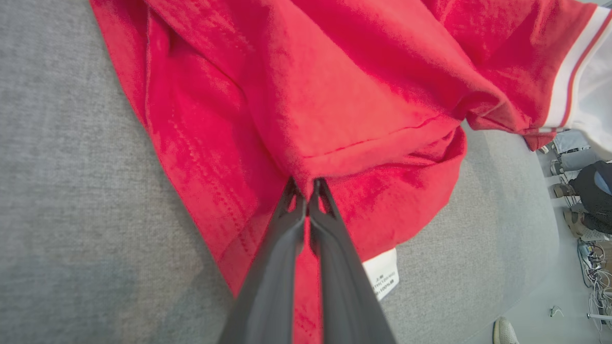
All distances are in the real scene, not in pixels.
Q: I'd like to know the distance between the point at (61, 216) and the point at (173, 87).
A: Measured point to point, the point at (61, 216) and the point at (173, 87) are 6.0 cm apart.
Q: Find the distance between the point at (130, 262) and the point at (47, 227).
A: The point at (130, 262) and the point at (47, 227) are 2.7 cm apart.
Q: Work out how far the point at (442, 268) is from the camera's viewpoint.
A: Looking through the camera, the point at (442, 268) is about 19.9 cm away.
Q: Camera distance of the point at (173, 87)?
A: The camera is separated from the point at (173, 87) by 10.0 cm.
Q: What's the straight distance from the point at (470, 219) over to the point at (442, 268)?
A: From the point at (470, 219) to the point at (442, 268) it is 6.9 cm.
Q: Estimate the distance between the camera and the point at (61, 216).
A: The depth of the point at (61, 216) is 7.5 cm.
Q: Is the point at (380, 191) nearer the camera than the point at (130, 262) is? Write 1 for yes and 0 for no.
A: 0
Q: Can you tell how far the point at (470, 219) is from the camera?
A: From the lens, the point at (470, 219) is about 23.8 cm away.
